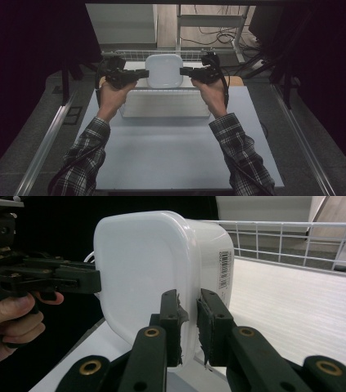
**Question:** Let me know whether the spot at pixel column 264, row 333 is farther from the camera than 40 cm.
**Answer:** no

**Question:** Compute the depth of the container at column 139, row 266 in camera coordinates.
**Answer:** 16.3 cm

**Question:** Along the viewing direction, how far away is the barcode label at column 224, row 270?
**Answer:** 16.0 cm

